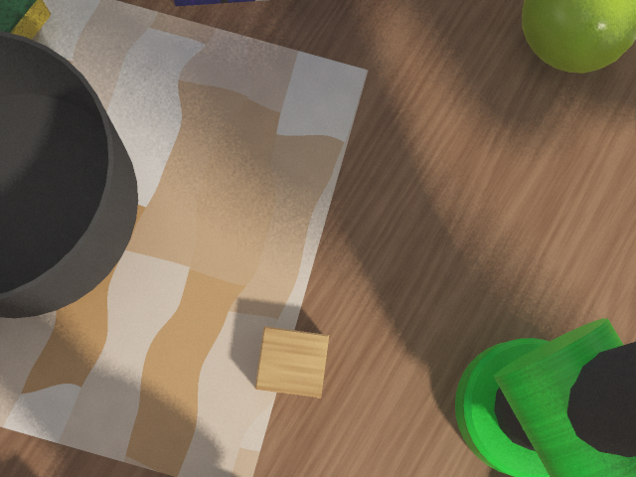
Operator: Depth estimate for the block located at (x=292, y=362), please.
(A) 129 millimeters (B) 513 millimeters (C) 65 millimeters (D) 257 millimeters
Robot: B
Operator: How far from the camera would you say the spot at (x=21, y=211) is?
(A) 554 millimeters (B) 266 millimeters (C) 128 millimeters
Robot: A
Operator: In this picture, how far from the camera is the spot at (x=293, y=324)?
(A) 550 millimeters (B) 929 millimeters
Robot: A
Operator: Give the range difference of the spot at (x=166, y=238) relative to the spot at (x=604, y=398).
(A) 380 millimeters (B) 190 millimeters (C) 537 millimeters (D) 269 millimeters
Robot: B
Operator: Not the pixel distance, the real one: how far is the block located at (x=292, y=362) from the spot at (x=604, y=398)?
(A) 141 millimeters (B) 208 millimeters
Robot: B
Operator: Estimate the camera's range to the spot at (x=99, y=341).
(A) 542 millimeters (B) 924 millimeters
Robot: A
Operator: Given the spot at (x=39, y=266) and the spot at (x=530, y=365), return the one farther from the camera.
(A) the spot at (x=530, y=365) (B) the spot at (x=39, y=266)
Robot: B
